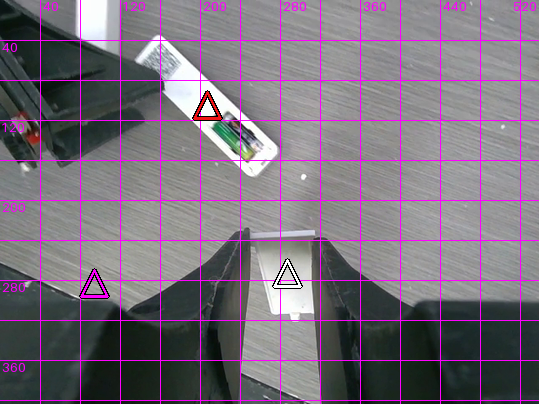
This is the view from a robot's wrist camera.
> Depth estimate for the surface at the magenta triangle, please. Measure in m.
The depth is 0.361 meters.
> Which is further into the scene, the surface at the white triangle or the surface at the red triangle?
The surface at the red triangle, it's more distant.
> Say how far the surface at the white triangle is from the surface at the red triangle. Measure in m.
Somewhere around 0.203 meters.
